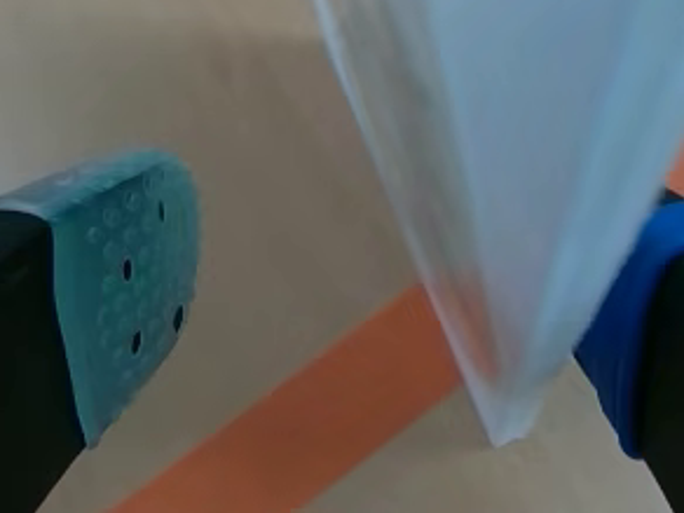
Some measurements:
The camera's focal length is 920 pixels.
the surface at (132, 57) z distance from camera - 0.198 m
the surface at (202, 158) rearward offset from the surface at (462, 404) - 0.026 m
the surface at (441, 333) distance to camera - 0.165 m
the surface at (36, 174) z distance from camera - 0.193 m
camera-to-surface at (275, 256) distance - 0.177 m
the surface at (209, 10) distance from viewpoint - 0.198 m
